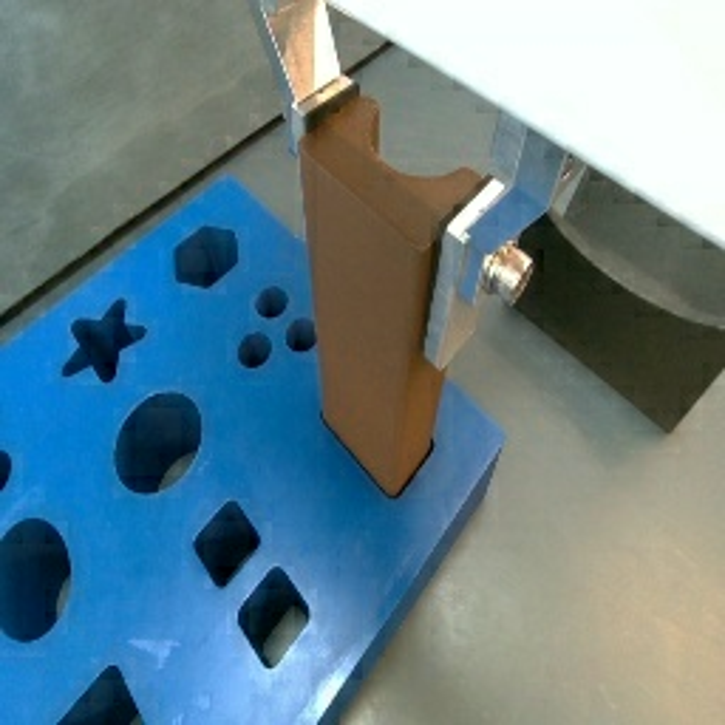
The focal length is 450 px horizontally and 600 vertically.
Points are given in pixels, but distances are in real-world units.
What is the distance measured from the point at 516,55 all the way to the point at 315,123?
0.07 metres

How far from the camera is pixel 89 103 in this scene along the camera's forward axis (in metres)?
0.34

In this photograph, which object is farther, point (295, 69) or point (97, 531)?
point (97, 531)

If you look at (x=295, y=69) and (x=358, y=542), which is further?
(x=358, y=542)

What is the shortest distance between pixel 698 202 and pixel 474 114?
1.275 feet

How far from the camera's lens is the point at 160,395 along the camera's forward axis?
9.02 inches

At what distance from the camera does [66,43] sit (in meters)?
0.33

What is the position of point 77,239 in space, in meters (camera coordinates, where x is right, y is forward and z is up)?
(-0.217, 0.345, 0.075)

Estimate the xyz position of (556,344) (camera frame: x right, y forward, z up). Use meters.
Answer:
(0.134, 0.292, 0.011)

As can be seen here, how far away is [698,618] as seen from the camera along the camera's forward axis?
0.21 m

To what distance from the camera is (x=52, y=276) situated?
13.35 inches

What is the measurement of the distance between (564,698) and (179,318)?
0.24 m

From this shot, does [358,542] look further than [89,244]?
No

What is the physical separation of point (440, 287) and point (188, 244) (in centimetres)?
21.3

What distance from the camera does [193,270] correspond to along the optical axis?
0.29 m

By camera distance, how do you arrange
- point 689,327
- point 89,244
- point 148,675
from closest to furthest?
point 148,675
point 689,327
point 89,244

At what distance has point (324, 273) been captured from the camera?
0.15m

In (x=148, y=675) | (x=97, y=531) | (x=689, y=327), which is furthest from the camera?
(x=689, y=327)

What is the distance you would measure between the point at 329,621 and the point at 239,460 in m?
0.07

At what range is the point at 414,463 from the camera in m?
0.19

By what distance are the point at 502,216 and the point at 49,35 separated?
37.6 centimetres

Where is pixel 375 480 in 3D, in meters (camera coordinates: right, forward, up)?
(0.010, 0.201, -0.039)

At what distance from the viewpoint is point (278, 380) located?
228 millimetres
